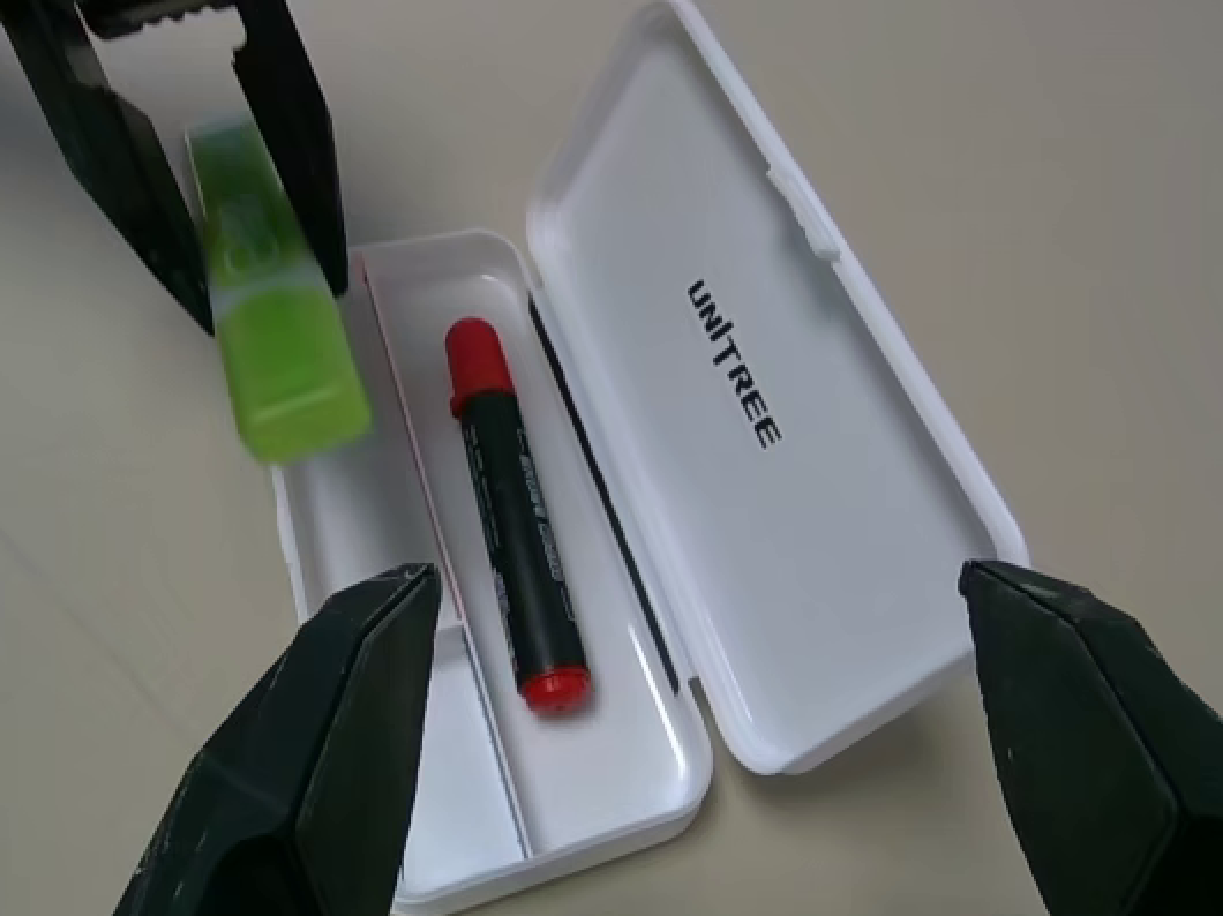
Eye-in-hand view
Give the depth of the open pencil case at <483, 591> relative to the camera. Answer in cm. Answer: 23.2 cm.
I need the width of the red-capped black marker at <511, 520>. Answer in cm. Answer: 1.6 cm.
